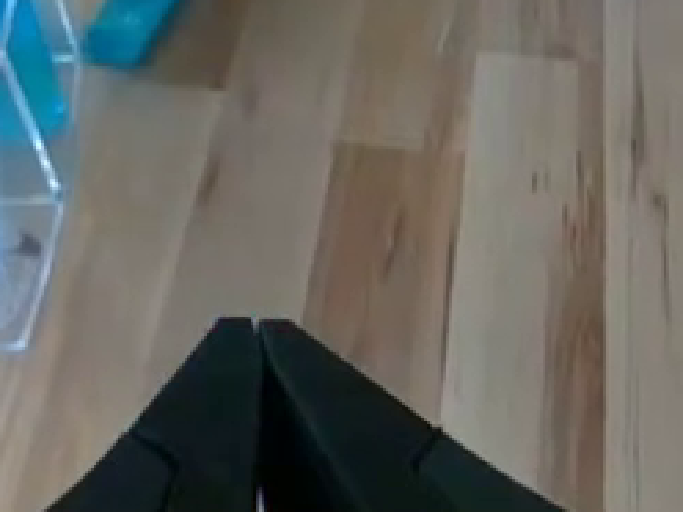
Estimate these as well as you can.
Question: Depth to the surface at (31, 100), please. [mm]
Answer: 284 millimeters.

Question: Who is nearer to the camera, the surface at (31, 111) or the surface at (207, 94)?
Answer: The surface at (31, 111).

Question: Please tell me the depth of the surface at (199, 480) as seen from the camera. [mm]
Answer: 67 millimeters.

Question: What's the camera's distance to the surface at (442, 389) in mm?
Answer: 273 millimeters.

